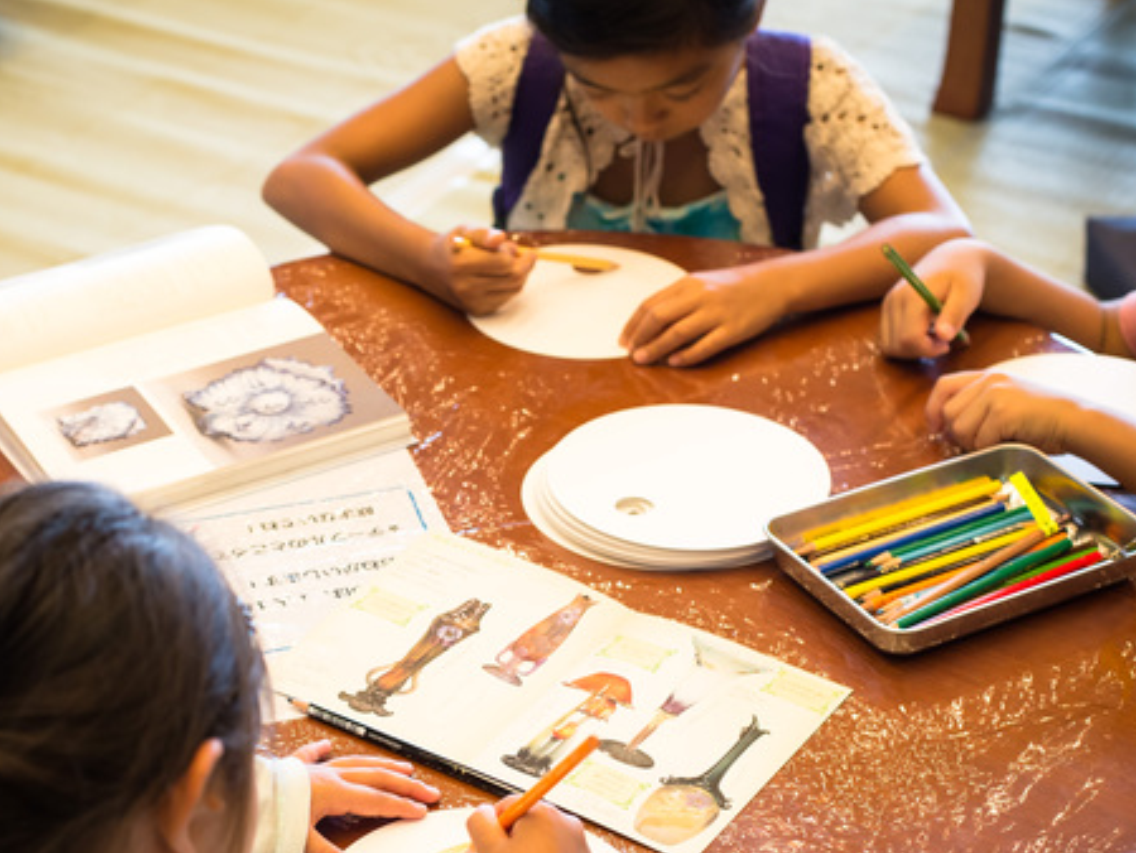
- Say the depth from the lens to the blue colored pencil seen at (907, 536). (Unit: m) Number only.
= 1.35
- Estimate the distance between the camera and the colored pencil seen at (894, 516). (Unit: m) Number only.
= 1.37
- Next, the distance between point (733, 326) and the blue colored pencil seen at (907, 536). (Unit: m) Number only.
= 0.24
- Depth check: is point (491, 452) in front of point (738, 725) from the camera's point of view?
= No
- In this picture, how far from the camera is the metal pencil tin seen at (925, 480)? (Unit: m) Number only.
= 1.39
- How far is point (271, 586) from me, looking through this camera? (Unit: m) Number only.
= 1.36
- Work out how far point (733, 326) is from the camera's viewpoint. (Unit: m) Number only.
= 1.54
